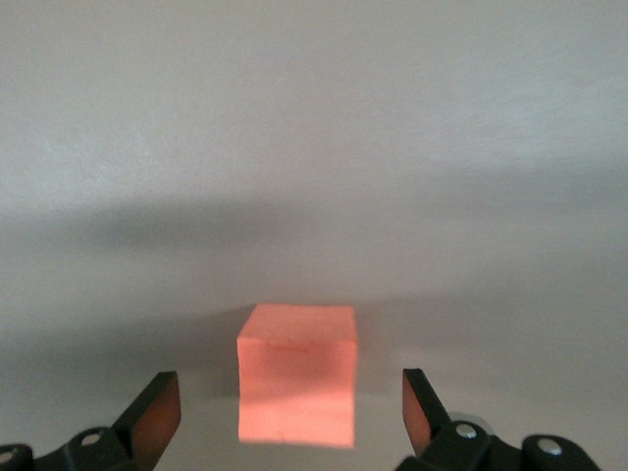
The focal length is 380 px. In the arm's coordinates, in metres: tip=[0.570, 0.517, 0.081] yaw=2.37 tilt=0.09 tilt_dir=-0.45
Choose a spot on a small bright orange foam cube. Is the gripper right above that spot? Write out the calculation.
Small bright orange foam cube: pixel (297, 375)
Spot straight below the gripper: (298, 351)
Error right in the picture ≈ 0.000 m
Error up in the picture ≈ -0.013 m
Picture right, in the arm's axes = (cos(yaw), sin(yaw)) = (cos(2.37), sin(2.37)) = (-0.717, 0.697)
Picture up, in the arm's axes = (-sin(yaw), cos(yaw)) = (-0.697, -0.717)
Move = error right × picture right + error up × picture up = 0.000 × (-0.717, 0.697) + (-0.013) × (-0.697, -0.717) = (0.009, 0.009) m
Target = tip + move = (0.570, 0.517) + (0.009, 0.009) = (0.579, 0.526) m
Distance to move = √(0.009² + 0.009²) = 0.013 m
Lined up (within 0.02 m)? 0.013 < 0.02, so yes
